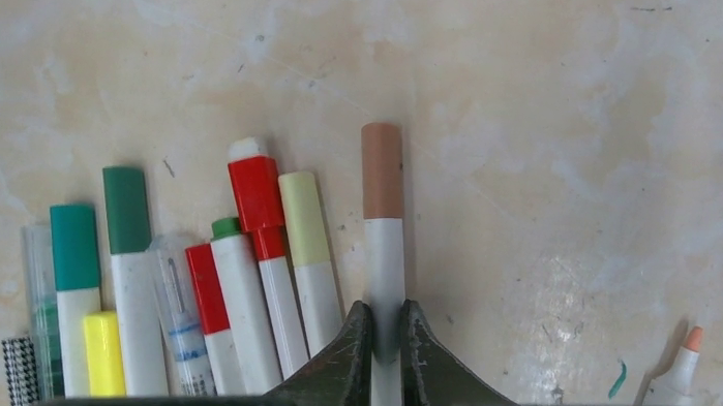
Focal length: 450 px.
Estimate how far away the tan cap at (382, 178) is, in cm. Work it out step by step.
Actual span ~ 3.0 cm
Edge pixels: (381, 123), (383, 217)
Span in pixels = sqrt((383 - 381)**2 + (217 - 123)**2) = 94 px
Depth = focal length * actual span / span in pixels = 450 * 3.0 / 94 = 14.4 cm
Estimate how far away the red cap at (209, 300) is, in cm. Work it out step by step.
Actual span ~ 3.0 cm
Edge pixels: (196, 246), (217, 332)
Span in pixels = sqrt((217 - 196)**2 + (332 - 246)**2) = 89 px
Depth = focal length * actual span / span in pixels = 450 * 3.0 / 89 = 15.2 cm
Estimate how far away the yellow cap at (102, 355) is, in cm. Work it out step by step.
Actual span ~ 1.2 cm
Edge pixels: (87, 357), (120, 353)
Span in pixels = sqrt((120 - 87)**2 + (357 - 353)**2) = 33 px
Depth = focal length * actual span / span in pixels = 450 * 1.2 / 33 = 16.4 cm
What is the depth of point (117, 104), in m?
0.160
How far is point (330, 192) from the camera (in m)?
0.153
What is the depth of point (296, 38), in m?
0.152
